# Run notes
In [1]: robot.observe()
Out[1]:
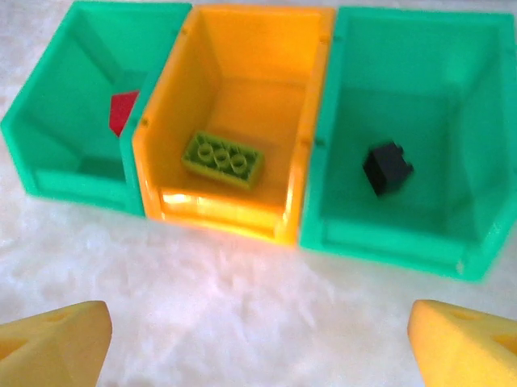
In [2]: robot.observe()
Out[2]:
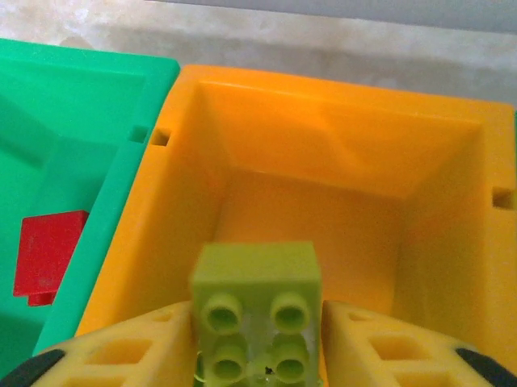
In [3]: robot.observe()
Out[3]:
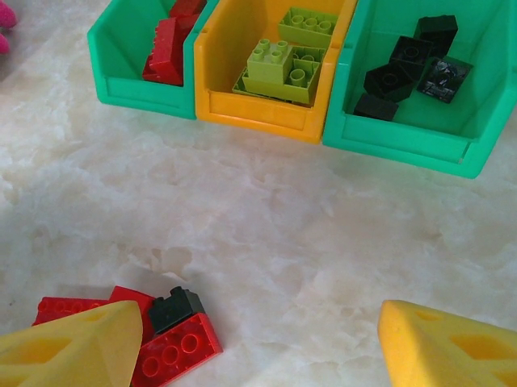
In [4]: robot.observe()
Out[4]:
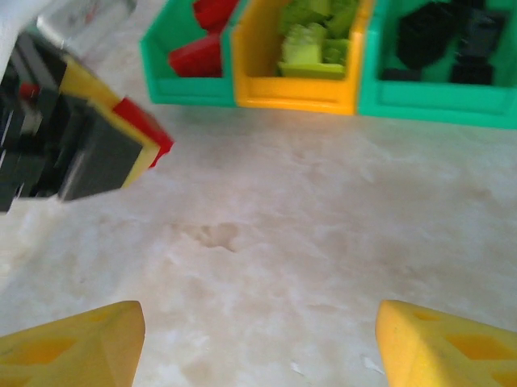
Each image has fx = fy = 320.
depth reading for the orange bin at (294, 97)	30 cm
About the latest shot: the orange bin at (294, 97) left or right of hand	right
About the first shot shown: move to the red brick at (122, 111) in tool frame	left 12 cm, then up 2 cm, then forward 23 cm
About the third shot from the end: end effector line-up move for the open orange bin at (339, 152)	right 4 cm, then up 3 cm
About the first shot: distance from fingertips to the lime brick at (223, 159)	19 cm
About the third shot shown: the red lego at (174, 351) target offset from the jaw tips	left 6 cm, then down 13 cm, then forward 9 cm
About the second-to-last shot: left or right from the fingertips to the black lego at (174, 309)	left
